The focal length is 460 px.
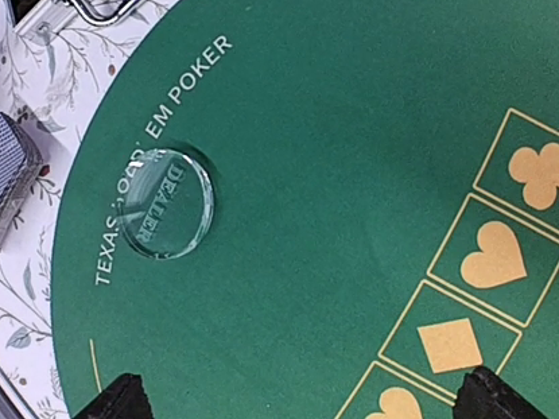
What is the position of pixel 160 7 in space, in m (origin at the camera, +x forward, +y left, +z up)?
(0.265, 0.077, 0.126)

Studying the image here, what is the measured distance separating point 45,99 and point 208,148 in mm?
146

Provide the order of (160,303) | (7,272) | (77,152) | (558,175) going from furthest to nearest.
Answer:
1. (7,272)
2. (77,152)
3. (160,303)
4. (558,175)

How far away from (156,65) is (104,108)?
4.5cm

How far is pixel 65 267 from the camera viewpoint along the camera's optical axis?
10.75 inches

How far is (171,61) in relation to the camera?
0.255 metres

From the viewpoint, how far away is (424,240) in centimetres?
20.4

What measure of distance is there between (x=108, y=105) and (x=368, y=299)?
192mm

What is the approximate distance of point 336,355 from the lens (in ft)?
0.704

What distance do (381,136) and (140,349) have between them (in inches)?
7.00

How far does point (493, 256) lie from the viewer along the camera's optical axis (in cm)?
19.3

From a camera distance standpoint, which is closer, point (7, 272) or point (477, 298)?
point (477, 298)

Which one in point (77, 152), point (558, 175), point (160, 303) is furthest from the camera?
point (77, 152)

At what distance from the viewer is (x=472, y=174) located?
198 mm

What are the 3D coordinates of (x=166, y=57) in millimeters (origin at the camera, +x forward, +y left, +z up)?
(256, 68, 89)

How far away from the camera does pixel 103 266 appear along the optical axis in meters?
0.262

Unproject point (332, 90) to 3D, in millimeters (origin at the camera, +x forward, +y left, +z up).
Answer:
(222, -26, 59)

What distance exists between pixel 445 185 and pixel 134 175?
167mm

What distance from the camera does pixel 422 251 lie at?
0.204 m

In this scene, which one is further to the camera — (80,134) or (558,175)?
(80,134)

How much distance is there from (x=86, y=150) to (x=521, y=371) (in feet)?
0.898

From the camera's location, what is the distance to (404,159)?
0.209 metres
